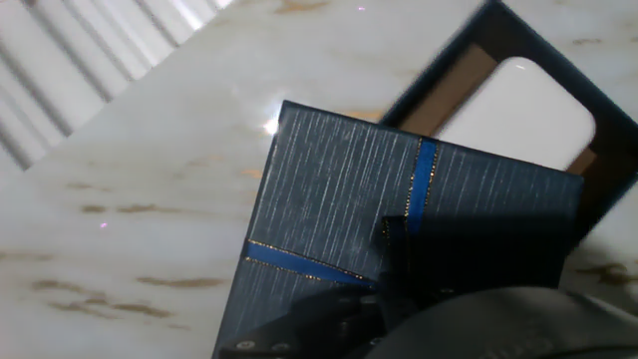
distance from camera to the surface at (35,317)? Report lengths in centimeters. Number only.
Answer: 36.9
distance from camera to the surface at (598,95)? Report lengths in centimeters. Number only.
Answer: 28.9
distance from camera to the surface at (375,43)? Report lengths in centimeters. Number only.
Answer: 36.1
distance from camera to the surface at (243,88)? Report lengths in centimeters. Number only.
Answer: 36.3
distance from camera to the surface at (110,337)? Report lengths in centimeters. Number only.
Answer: 36.7
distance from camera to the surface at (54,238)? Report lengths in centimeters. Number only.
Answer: 36.8
